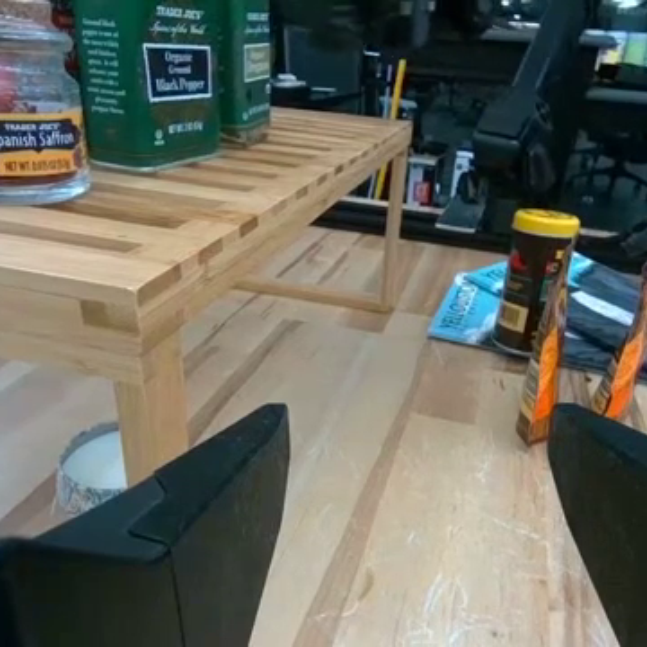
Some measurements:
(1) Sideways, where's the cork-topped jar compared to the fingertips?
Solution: 0.115 meters left
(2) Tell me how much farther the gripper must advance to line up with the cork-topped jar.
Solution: 0.092 meters
